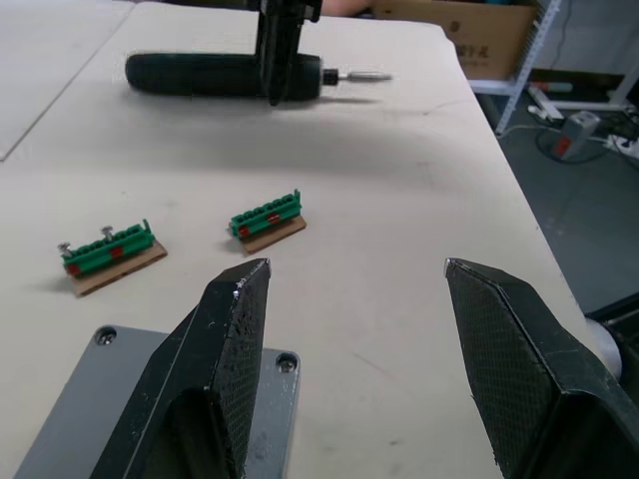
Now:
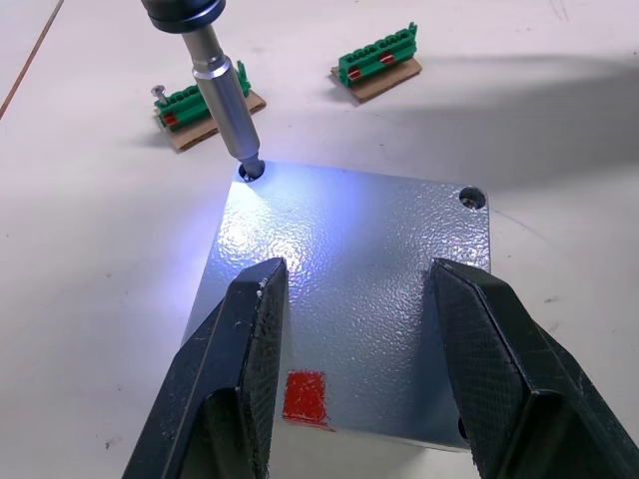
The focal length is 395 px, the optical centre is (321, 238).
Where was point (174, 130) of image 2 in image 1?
[78, 277]
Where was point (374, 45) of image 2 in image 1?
[262, 207]
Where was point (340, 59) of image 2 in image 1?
[232, 219]
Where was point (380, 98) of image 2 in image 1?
[268, 249]
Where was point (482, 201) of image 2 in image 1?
[295, 364]
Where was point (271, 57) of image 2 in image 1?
[179, 211]
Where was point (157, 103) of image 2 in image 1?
[62, 256]
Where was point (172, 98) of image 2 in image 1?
[78, 251]
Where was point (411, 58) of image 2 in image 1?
[298, 215]
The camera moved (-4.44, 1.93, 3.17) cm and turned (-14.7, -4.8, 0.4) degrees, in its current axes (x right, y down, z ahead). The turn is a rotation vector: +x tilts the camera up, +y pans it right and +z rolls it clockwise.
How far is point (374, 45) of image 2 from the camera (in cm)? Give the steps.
Match in image 1: (262, 207)
Lens distortion: small
With the camera's turn undone = (262, 207) rotated by (14.7, 4.8, -0.4) degrees = (293, 102)
Shift in x = 293 - 374 = -81 px
Pixels from centre = 293 - 321 = -28 px
Depth = (focal length * move right - pixels from centre * move ahead) / shift = (395 * (-4.44) - (-28) * 3.17) / (-81) = (-1753.8 - (-88.76)) / (-81) = -1665.04 / (-81) = 20.6 cm
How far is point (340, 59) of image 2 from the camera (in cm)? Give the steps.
Match in image 1: (232, 219)
Lens distortion: small
With the camera's turn undone = (232, 219) rotated by (14.7, 4.8, -0.4) degrees = (263, 115)
Shift in x = 263 - 340 = -77 px
Pixels from centre = 263 - 321 = -58 px
Depth = (focal length * move right - pixels from centre * move ahead) / shift = (395 * (-4.44) - (-58) * 3.17) / (-77) = (-1753.8 - (-183.86)) / (-77) = -1569.94 / (-77) = 20.4 cm
